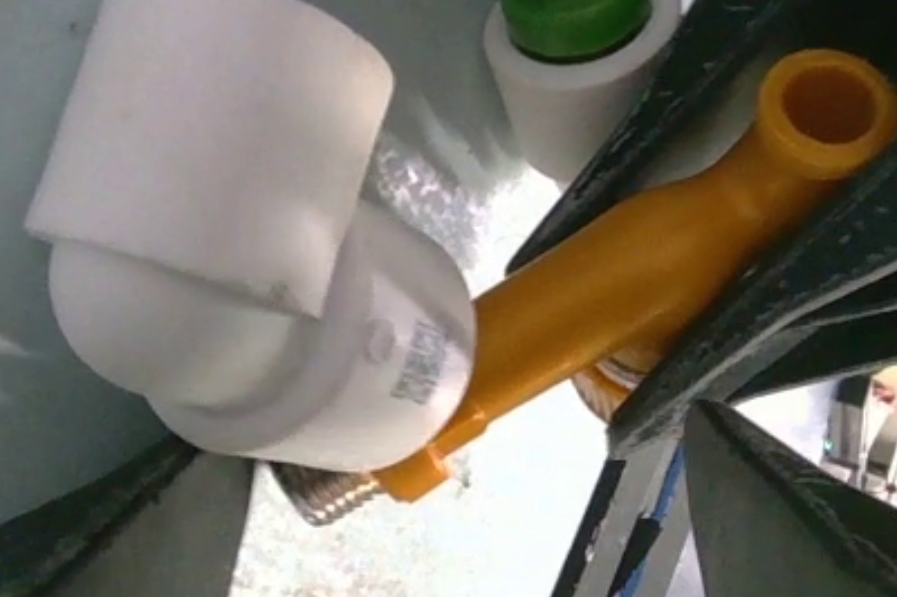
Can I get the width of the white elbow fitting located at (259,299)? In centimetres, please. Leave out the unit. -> 5.6
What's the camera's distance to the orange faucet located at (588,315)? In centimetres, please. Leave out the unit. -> 15.2
